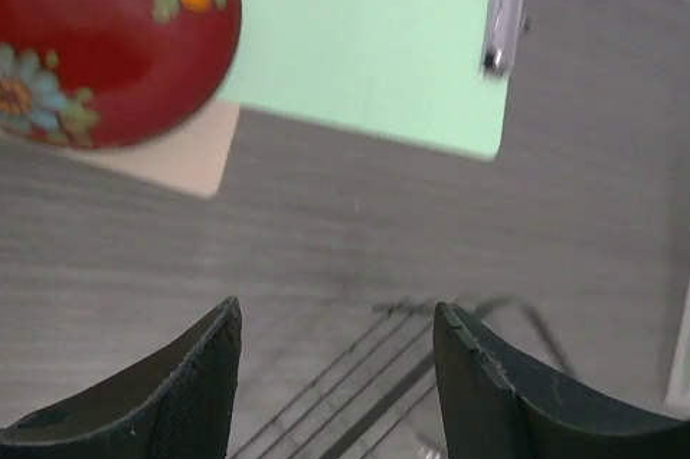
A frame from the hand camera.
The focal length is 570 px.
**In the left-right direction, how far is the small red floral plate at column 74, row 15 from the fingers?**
Just about 137 millimetres left.

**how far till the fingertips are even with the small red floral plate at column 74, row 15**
I'd say 187 millimetres.

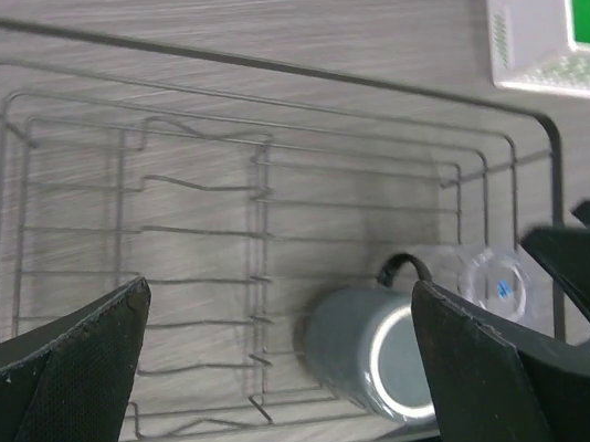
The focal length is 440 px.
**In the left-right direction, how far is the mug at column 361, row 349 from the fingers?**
Just about 45 millimetres right.

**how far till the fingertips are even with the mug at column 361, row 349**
I'd say 38 millimetres.

